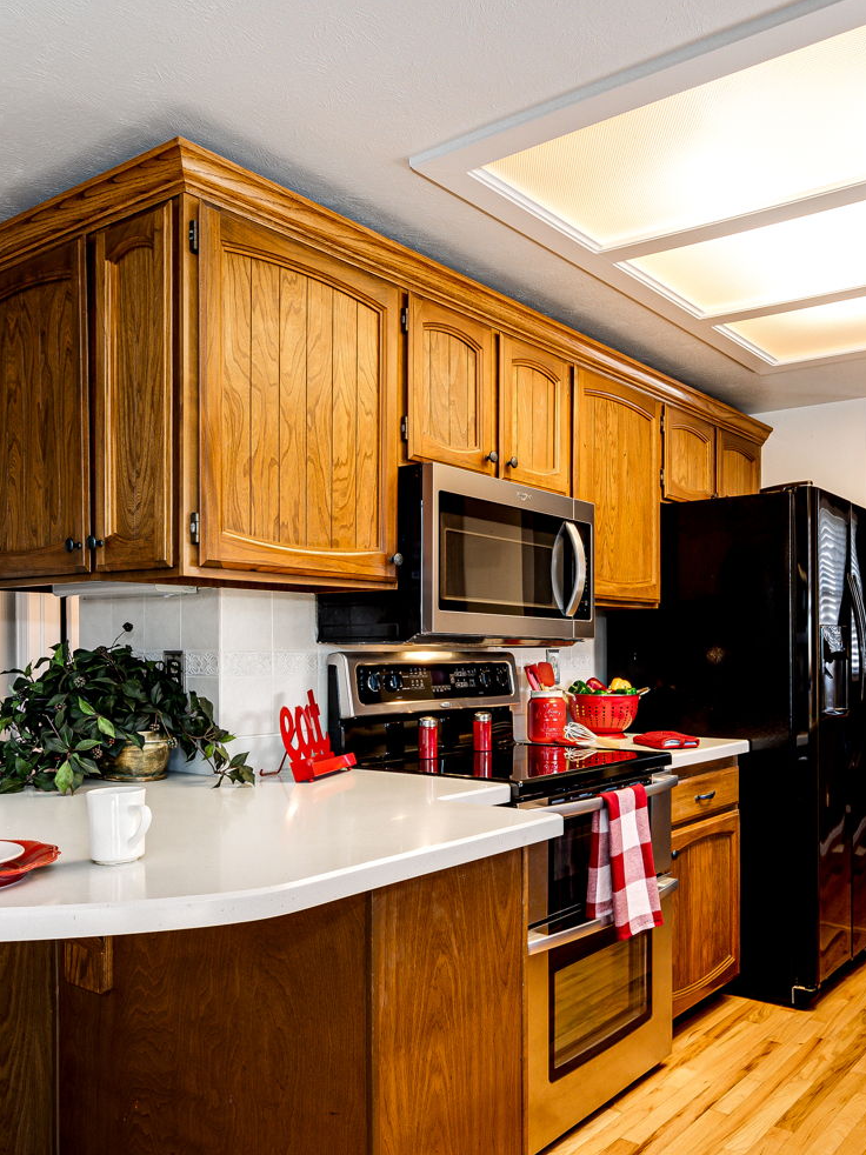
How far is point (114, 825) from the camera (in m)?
1.37
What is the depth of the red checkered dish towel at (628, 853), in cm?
242.2
